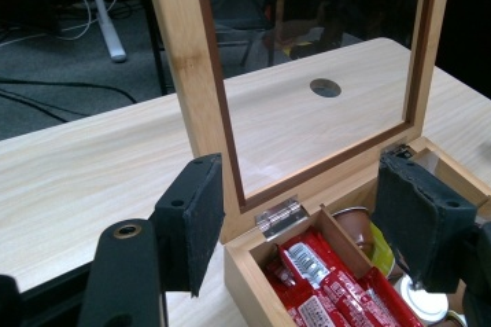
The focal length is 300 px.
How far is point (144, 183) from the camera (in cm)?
31.1
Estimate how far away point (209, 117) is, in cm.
16.0
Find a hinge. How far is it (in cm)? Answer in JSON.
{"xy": [287, 213], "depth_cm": 22.2}
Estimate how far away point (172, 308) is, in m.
0.237
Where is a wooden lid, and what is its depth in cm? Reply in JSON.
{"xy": [284, 113], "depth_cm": 19.7}
